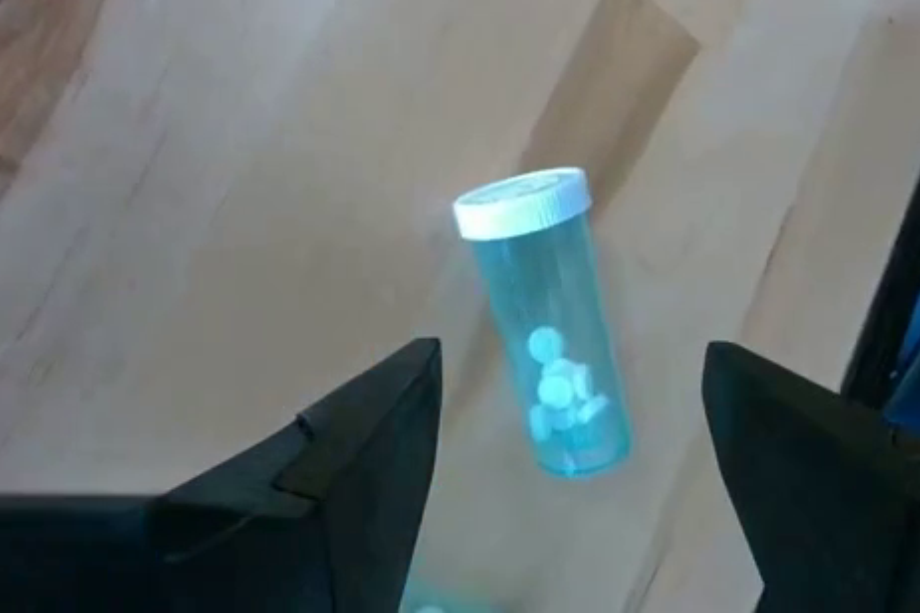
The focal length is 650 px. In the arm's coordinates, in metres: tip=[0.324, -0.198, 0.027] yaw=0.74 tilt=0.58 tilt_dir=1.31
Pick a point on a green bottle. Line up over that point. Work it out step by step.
Green bottle: at (552, 333)
Spot straight below the gripper: (465, 330)
Error right in the picture ≈ 0.013 m
Error up in the picture ≈ 0.001 m
Picture right, in the arm's axes = (cos(yaw), sin(yaw)) = (cos(0.74), sin(0.74)) = (0.738, 0.674)
Picture up, in the arm's axes = (-sin(yaw), cos(yaw)) = (-0.674, 0.738)
Move = error right × picture right + error up × picture up = 0.013 × (0.738, 0.674) + 0.001 × (-0.674, 0.738) = (0.009, 0.010) m
Goal = tip + move = (0.324, -0.198) + (0.009, 0.010) = (0.333, -0.188) m
Distance to move = √(0.009² + 0.010²) = 0.013 m
Lined up before the move (within 0.02 m)? 0.013 < 0.02, so yes
